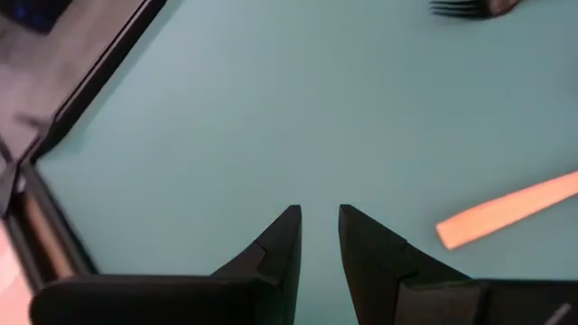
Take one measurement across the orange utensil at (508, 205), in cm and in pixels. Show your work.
Physical size: about 1.9 cm
Edges: (505, 196), (515, 221)
Apparent size = sqrt((515 - 505)^2 + (221 - 196)^2) = 27 px
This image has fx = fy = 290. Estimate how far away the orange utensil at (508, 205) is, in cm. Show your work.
Depth = focal length * physical size / apparent size = 290 * 1.9 / 27 = 20.4 cm
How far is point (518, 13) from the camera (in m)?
0.241
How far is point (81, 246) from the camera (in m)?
0.343
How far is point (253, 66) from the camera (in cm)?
32.4
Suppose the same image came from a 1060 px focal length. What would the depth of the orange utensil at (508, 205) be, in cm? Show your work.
Depth = focal length * physical size / apparent size = 1060 * 1.9 / 27 = 74.6 cm
